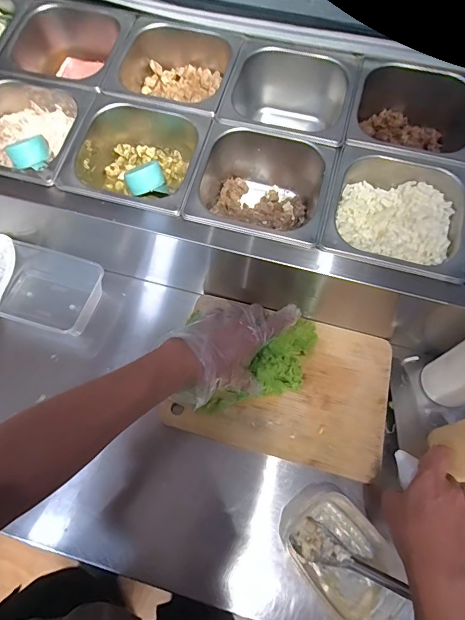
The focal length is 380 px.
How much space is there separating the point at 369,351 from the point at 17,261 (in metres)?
0.568

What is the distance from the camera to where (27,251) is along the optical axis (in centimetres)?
63.4

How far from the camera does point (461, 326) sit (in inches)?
19.22

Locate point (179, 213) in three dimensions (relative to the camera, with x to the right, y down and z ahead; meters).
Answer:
(-0.068, -0.123, 0.486)

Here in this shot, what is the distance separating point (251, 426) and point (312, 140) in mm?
391

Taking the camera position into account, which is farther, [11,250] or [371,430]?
[11,250]

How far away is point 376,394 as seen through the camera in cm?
52.8

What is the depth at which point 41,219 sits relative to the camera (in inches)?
25.27

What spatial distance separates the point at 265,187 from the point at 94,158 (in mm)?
260

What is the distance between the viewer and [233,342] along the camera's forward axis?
426 millimetres

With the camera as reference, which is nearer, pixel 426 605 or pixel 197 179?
pixel 426 605

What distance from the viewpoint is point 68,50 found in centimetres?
65.8

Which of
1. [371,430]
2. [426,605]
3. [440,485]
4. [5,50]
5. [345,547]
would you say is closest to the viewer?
[426,605]

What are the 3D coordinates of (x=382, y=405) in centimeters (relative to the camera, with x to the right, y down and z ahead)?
(20.5, 13.1, 52.1)

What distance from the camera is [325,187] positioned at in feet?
1.599

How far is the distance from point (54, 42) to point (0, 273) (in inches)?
15.66

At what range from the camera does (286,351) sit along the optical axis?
0.459 meters

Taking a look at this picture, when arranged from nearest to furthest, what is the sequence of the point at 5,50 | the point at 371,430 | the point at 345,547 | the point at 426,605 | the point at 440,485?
the point at 426,605, the point at 440,485, the point at 345,547, the point at 371,430, the point at 5,50

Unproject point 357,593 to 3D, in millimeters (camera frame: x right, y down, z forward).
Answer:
(146, 331, 444)

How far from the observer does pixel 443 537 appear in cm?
35.5

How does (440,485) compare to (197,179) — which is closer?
(440,485)

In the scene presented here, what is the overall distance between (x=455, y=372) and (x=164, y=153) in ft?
1.694

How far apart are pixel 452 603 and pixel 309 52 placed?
0.677 metres
